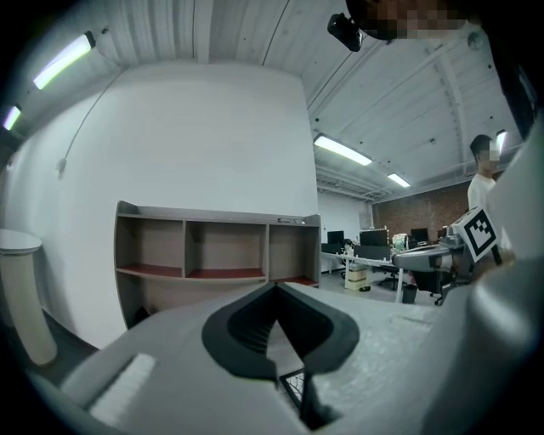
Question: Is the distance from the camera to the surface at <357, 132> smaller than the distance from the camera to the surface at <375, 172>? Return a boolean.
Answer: true

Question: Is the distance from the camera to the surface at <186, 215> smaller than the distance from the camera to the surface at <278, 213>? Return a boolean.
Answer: true

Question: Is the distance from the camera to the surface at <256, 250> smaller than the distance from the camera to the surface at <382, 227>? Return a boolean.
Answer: true

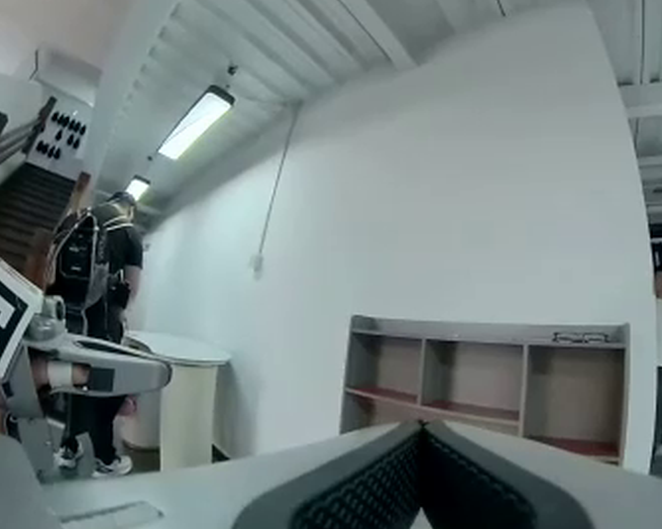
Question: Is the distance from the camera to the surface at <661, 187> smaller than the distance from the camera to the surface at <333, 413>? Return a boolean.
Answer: false

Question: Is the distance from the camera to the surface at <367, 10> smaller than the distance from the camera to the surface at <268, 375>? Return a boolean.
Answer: true

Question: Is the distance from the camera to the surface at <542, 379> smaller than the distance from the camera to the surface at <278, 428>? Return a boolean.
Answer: true

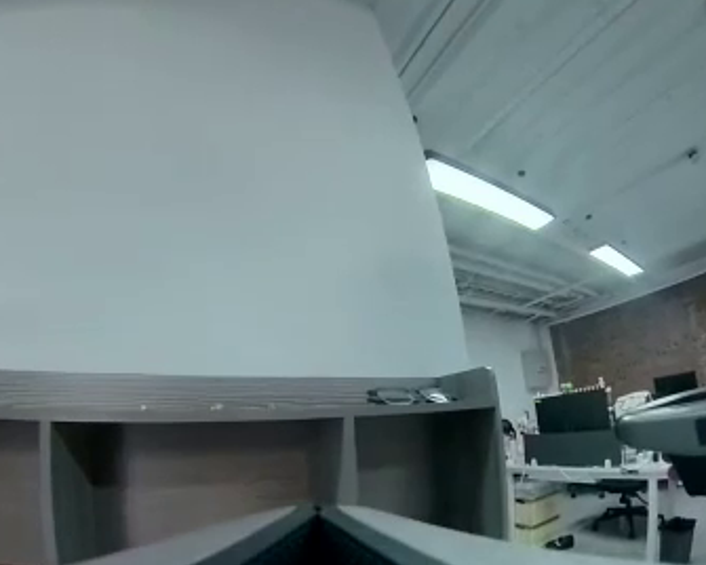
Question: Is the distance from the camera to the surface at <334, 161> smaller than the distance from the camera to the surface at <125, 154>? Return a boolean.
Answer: false

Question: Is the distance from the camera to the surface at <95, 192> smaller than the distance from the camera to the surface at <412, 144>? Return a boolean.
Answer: true

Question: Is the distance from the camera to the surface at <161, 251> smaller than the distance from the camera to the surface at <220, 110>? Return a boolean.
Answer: true

